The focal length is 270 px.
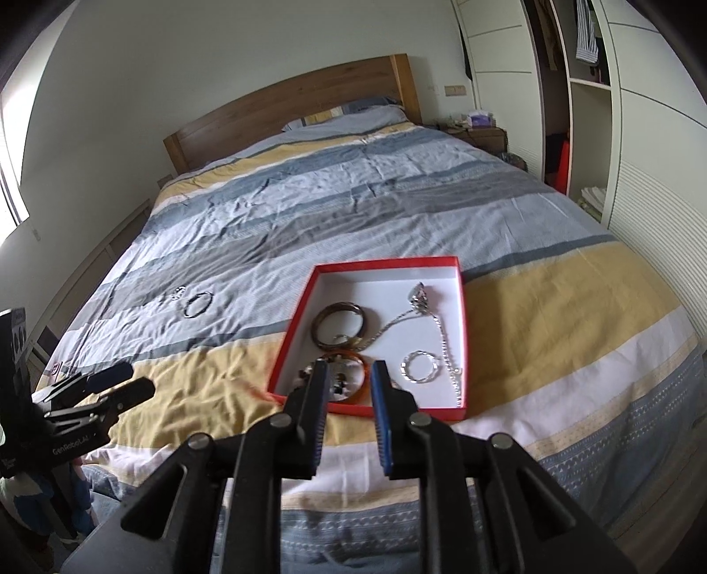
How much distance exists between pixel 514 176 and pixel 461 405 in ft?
2.041

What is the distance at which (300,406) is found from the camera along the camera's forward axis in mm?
84

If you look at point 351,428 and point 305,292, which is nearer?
point 351,428

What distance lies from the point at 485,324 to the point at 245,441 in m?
0.296

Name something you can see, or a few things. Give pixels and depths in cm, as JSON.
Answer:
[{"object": "pendant", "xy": [423, 300], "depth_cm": 34.1}]

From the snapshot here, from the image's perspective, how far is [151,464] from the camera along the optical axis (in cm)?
23.1

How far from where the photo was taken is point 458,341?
29.4 centimetres

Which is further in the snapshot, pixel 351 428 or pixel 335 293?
pixel 335 293

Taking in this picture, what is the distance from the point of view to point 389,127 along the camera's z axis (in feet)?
4.258

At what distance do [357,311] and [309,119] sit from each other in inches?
65.86

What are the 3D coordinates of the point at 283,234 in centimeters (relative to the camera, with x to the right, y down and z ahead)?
(-15.1, -14.4, 60.0)

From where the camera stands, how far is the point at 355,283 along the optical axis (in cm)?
40.8

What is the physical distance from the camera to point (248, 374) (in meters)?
0.331

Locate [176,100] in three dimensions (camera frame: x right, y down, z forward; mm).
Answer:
(-1299, -1478, 1316)

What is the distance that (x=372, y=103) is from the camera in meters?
1.420

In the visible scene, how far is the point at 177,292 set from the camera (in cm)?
54.4

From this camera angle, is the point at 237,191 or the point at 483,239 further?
the point at 237,191

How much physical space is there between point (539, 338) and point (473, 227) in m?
0.248
